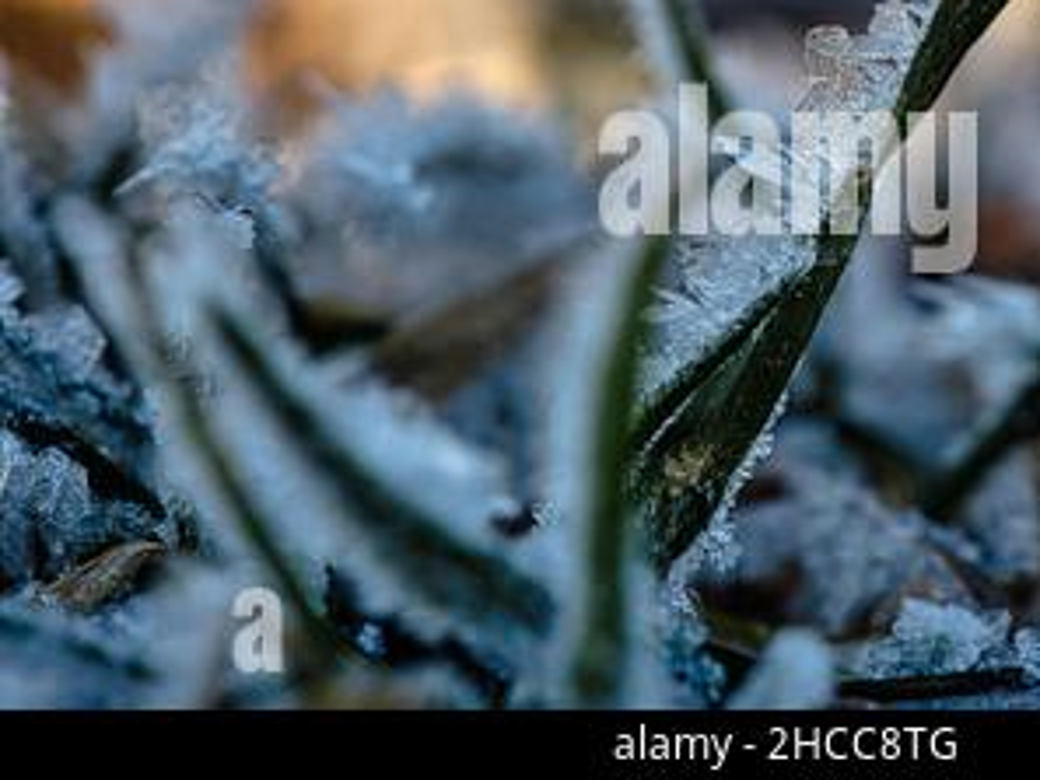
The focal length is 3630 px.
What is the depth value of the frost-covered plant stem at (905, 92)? 6.2 inches, roughly.
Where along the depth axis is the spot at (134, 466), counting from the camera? Looks like 6.5 inches.
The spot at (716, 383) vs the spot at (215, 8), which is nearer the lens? The spot at (716, 383) is closer to the camera.
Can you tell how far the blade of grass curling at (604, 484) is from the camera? About 5.8 inches.
